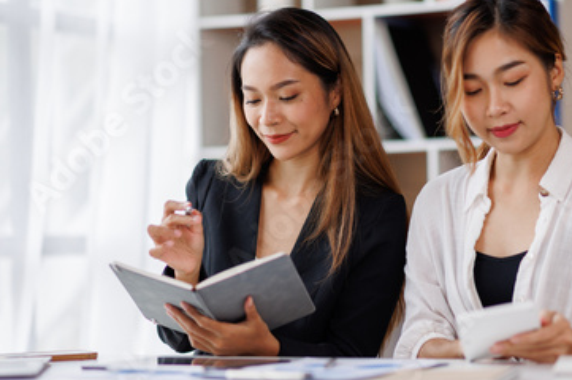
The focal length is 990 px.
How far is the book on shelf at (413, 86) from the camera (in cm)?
315.8
